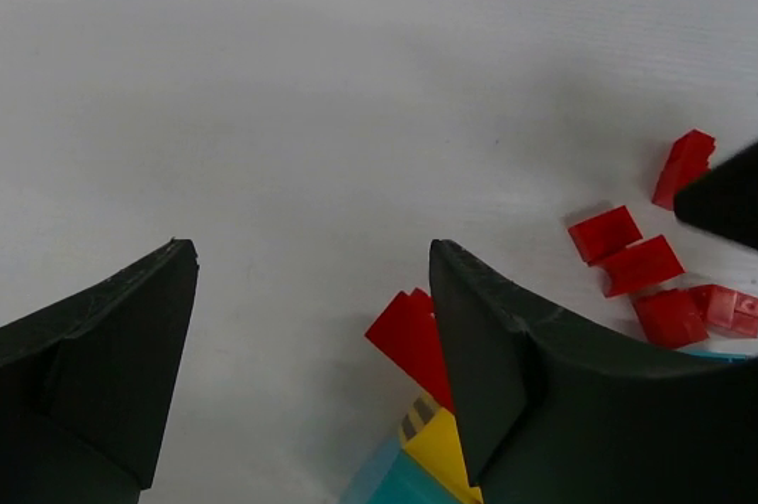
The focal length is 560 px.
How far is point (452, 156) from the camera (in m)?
0.252
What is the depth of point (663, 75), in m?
0.255
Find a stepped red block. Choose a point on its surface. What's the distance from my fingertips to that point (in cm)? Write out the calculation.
Where the fingertips would meet: at (308, 251), depth ≈ 14.9 cm
Stepped red block: at (598, 238), depth ≈ 22.9 cm
Ahead = object depth - fingertip depth = 22.9 - 14.9 = 8.0 cm
Right of the fingertips ≈ 11.7 cm
Down from the fingertips ≈ 0.4 cm
Distance = √(ahead² + right² + down²) = √(8.0² + 11.7² + 0.4²) = 14.2 cm
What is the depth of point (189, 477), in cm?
22.4
